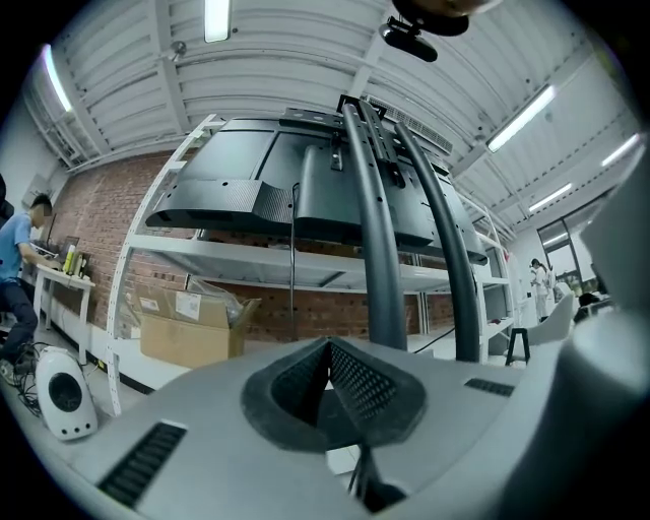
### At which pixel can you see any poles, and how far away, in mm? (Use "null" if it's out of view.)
(382, 265), 184 millimeters

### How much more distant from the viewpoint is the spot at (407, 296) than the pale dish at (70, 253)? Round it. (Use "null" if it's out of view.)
null

